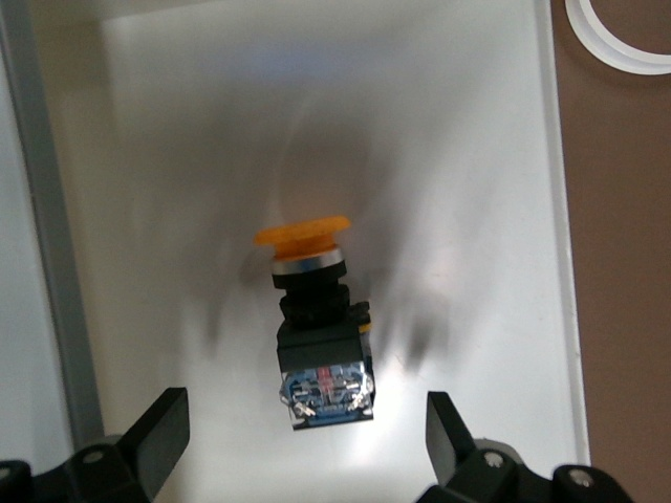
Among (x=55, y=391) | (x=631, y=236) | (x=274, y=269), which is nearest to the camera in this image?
(x=55, y=391)

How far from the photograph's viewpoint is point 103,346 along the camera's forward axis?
0.620ft

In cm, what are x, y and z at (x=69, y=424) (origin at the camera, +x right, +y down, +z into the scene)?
(-7.8, 5.0, 11.7)

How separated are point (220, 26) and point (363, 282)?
0.127m

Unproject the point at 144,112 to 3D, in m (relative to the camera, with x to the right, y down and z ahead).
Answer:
(-0.086, -0.062, 0.179)

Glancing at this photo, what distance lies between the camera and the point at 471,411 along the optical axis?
0.180 m

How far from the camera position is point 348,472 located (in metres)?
0.185

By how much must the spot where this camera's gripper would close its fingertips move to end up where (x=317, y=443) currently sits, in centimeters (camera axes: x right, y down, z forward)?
(0.1, 2.8, 2.2)

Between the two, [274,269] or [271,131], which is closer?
[274,269]

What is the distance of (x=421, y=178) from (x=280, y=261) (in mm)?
71

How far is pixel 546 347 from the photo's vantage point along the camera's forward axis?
177mm

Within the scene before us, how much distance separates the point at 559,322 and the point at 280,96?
15.6 centimetres

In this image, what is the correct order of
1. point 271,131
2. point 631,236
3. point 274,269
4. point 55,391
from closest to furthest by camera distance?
point 55,391, point 274,269, point 271,131, point 631,236

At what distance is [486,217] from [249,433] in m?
0.145

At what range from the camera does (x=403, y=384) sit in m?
0.182

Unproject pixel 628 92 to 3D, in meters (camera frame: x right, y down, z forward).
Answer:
(0.261, -0.144, 0.361)

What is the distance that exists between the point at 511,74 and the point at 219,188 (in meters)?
0.134

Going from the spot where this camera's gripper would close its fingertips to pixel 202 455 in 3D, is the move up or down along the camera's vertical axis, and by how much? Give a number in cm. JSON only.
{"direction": "down", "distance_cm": 3.5}

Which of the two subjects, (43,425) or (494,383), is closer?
(43,425)

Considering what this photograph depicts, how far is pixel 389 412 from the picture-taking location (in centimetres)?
18.3

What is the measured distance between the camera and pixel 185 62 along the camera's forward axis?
176mm

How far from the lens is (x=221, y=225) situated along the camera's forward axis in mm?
181

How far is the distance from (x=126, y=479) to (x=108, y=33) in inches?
7.04

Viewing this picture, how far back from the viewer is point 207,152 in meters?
0.179

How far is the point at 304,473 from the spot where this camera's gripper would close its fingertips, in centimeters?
4.8

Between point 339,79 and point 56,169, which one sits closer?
point 56,169

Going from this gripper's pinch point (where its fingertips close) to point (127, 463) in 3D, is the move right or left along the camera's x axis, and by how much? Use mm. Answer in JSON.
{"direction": "left", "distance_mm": 48}
